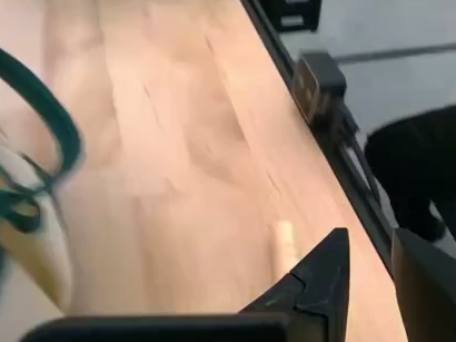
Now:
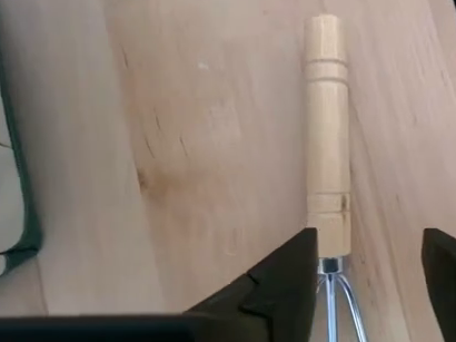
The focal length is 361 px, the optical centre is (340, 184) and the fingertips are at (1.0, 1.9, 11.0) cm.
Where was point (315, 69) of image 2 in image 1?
[280, 250]
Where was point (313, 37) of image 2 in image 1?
[278, 234]
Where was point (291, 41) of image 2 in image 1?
[260, 236]
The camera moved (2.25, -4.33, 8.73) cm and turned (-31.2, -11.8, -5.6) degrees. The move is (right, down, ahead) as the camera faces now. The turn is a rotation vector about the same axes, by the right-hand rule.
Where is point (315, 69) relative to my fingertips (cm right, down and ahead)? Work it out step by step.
Match in image 1: (280, 250)
Lens distortion: small
Without the rotation = (280, 250) rotated by (31.2, 11.8, 5.6) degrees = (359, 44)
Parallax in x = 359 - 315 = 44 px
Pixels from centre = 359 - 340 = 19 px
Depth = (focal length * move right - pixels from centre * move ahead) / parallax = (361 * 2.25 - 19 * 8.73) / 44 = (812.25 - 165.87) / 44 = 646.38 / 44 = 14.7 cm
Right of the camera = (x - centre x) * depth / focal length = (315 - 340) * 14.7 / 361 = -1.0 cm
Down from the camera = (y - centre y) * depth / focal length = (69 - 184) * 14.7 / 361 = -4.7 cm
Offset = (right, down, depth) - fingertips = (-1.0, -4.7, 14.7) - (1.0, 1.9, 11.0) = (-2.0, -6.6, 3.7) cm
Between the fingers? no
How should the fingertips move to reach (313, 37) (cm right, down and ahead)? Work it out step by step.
Match in image 1: (278, 234)
Lens distortion: small
Without the rotation = (278, 234) rotated by (31.2, 11.8, 5.6) degrees = (358, 26)
Parallax in x = 358 - 313 = 45 px
Pixels from centre = 358 - 340 = 18 px
Depth = (focal length * move right - pixels from centre * move ahead) / parallax = (361 * 2.25 - 18 * 8.73) / 45 = (812.25 - 157.14) / 45 = 655.11 / 45 = 14.6 cm
Right of the camera = (x - centre x) * depth / focal length = (313 - 340) * 14.6 / 361 = -1.1 cm
Down from the camera = (y - centre y) * depth / focal length = (37 - 184) * 14.6 / 361 = -5.9 cm
Offset = (right, down, depth) - fingertips = (-1.1, -5.9, 14.6) - (1.0, 1.9, 11.0) = (-2.1, -7.8, 3.6) cm
Between the fingers? no
